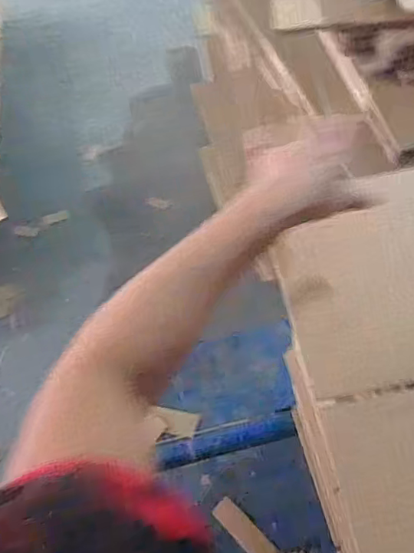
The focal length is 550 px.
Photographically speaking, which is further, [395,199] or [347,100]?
[347,100]

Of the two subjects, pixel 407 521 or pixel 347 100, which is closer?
pixel 407 521

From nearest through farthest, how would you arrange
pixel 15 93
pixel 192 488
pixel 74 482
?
pixel 74 482, pixel 192 488, pixel 15 93

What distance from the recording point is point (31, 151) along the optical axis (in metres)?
1.917

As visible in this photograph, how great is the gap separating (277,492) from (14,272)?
1206 millimetres

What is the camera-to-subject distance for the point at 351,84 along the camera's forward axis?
4.765 ft

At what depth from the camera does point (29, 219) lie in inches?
73.92

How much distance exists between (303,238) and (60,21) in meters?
1.828

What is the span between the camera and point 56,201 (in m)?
1.941

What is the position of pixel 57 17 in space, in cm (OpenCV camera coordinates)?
(-54.4, -95.4, 213.8)

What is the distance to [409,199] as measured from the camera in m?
0.666

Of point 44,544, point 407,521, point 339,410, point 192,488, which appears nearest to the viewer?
point 44,544

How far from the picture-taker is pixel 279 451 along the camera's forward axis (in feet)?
3.068

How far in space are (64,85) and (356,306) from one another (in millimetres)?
1680

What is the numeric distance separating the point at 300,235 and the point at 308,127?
98.3cm

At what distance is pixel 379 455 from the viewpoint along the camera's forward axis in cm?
50.0

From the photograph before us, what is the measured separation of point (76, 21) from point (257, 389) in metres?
1.709

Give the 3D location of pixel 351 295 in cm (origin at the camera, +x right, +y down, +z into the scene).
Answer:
(16.6, 2.2, 61.8)

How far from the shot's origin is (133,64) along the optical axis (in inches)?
81.57

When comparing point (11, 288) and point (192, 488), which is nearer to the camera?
point (192, 488)

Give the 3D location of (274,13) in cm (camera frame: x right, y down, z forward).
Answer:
(18.7, -71.3, 153.3)

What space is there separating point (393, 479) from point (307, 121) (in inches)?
49.02

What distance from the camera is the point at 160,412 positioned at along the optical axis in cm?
96.0
